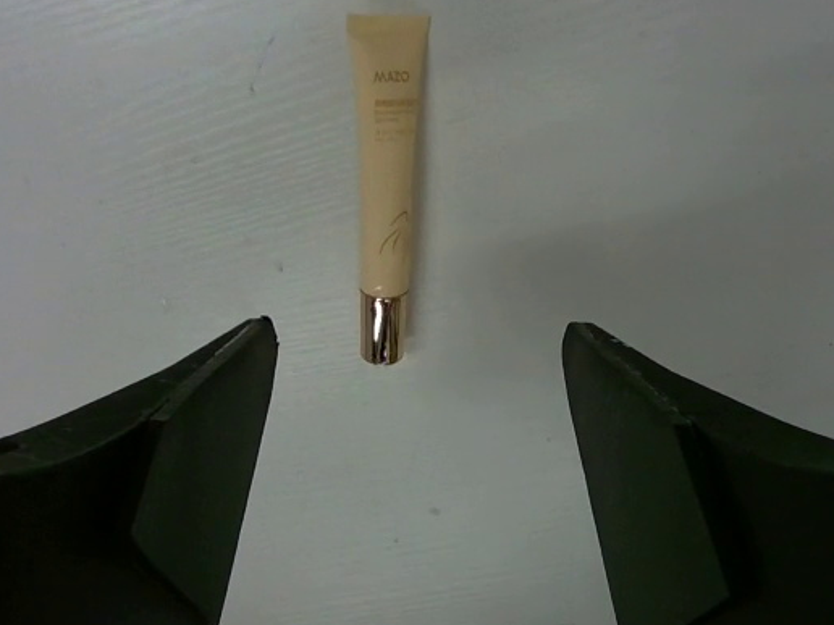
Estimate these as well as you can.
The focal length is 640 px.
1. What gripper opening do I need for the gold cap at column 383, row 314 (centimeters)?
1.6 cm
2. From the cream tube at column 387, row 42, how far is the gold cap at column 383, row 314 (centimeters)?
9.5 cm
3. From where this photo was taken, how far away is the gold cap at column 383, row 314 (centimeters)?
23.4 cm
